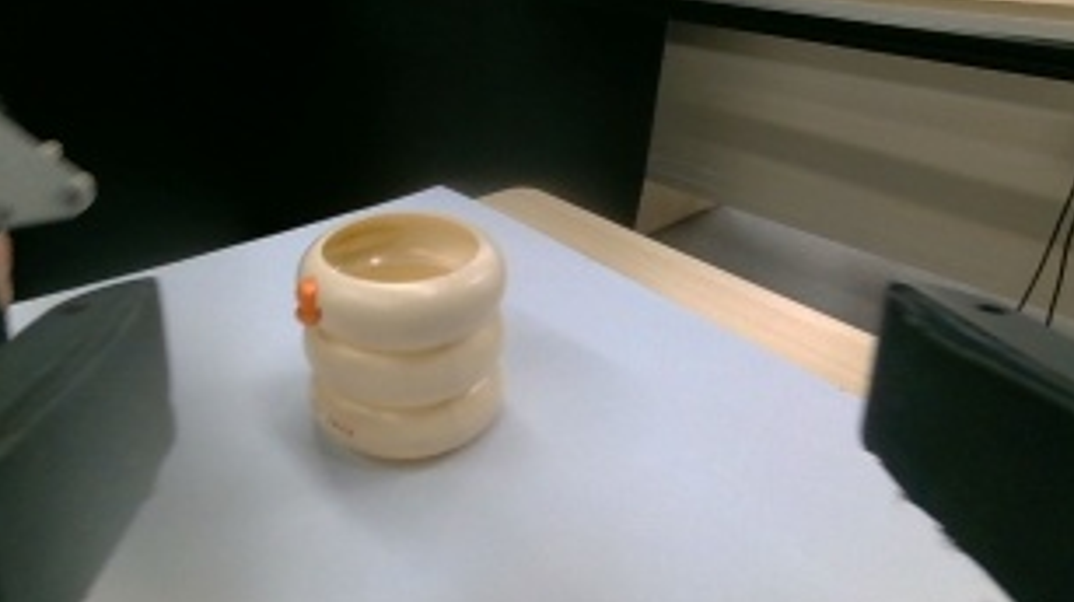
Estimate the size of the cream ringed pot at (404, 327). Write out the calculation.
Real size: about 12.9 cm
Edge pixels: (400, 211), (400, 460)
Size in the image = 460 - 211 = 249 px
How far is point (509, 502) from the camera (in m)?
0.351
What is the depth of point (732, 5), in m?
1.178
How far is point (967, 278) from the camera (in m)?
1.342
